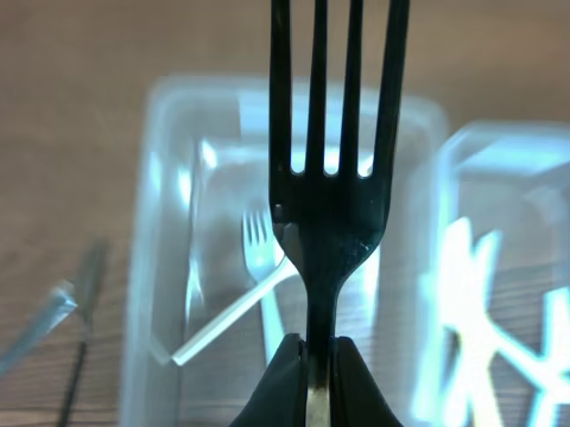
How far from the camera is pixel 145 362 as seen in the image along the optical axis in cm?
32.7

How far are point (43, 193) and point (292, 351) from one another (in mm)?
326

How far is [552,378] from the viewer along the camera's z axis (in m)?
0.346

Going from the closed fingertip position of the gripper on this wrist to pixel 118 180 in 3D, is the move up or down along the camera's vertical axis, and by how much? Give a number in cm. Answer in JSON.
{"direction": "up", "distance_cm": 6.2}

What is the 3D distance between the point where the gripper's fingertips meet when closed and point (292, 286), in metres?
0.247

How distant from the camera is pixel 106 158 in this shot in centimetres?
34.2

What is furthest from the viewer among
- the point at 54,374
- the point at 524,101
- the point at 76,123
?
the point at 524,101

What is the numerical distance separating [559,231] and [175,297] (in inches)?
14.70

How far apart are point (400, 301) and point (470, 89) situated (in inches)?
8.77

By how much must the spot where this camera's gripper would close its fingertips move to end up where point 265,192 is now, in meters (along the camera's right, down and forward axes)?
(-0.025, -0.053, 0.252)

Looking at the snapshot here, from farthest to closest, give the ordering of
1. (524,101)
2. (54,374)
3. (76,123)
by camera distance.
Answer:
(524,101) > (76,123) > (54,374)

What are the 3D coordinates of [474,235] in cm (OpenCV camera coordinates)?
(18.2, 2.1, 35.5)

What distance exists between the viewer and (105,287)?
0.331 meters

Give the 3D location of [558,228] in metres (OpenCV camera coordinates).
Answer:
(0.276, 0.015, 0.362)

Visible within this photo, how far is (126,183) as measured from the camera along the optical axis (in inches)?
13.41

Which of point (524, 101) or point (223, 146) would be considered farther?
point (524, 101)

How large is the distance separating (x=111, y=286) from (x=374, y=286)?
225mm

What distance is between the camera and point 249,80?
14.05 inches

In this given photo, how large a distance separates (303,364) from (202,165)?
0.289 metres

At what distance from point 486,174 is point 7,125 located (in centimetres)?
42.7

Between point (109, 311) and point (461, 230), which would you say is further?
point (461, 230)

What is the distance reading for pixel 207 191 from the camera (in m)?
0.344

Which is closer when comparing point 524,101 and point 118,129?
point 118,129

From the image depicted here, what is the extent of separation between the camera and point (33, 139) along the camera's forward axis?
34.0 cm

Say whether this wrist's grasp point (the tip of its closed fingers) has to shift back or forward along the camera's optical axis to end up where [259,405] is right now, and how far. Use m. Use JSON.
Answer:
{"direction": "back", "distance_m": 0.033}

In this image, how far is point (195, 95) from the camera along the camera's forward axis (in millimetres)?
352

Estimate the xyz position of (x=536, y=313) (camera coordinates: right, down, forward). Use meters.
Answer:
(0.245, 0.098, 0.352)
